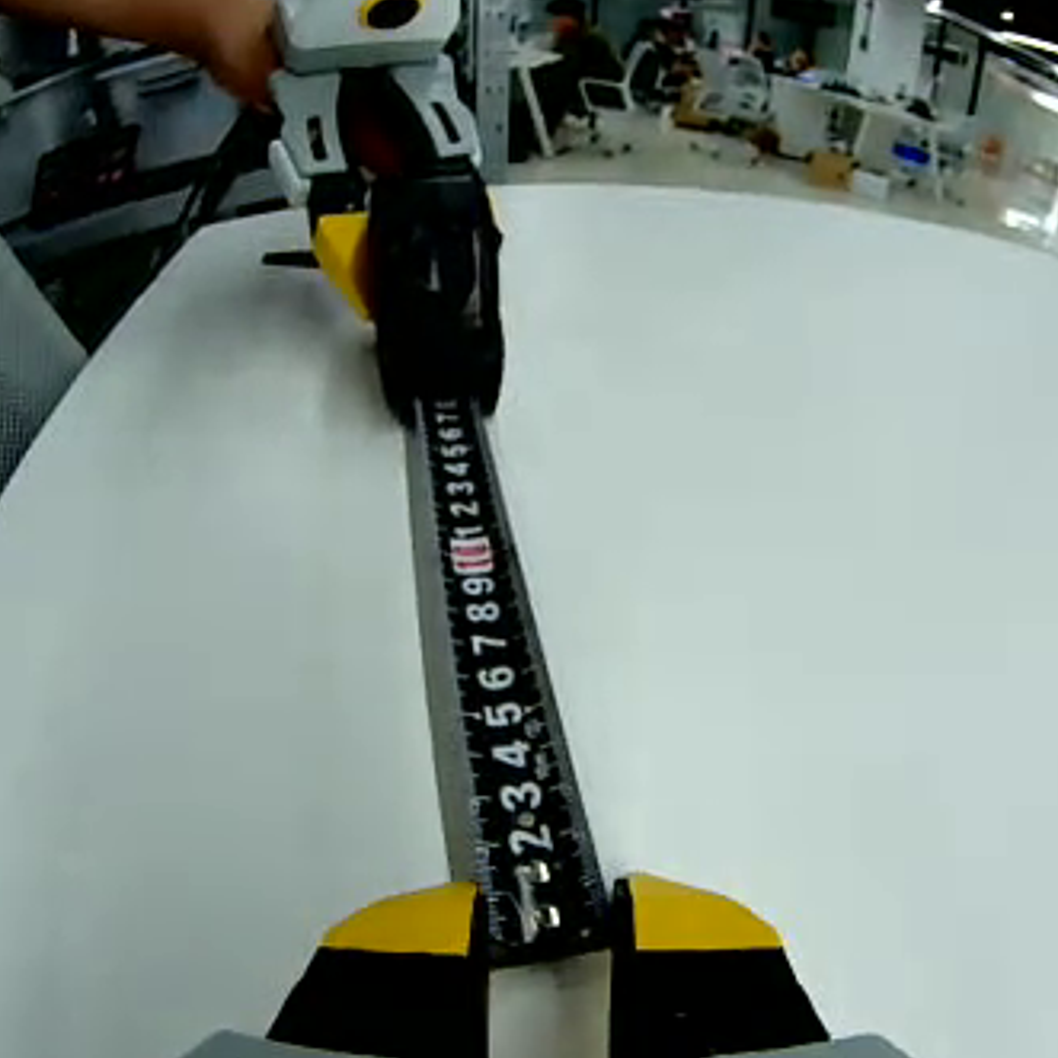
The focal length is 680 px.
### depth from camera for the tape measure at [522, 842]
11.7 centimeters

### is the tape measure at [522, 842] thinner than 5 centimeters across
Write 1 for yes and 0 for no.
1

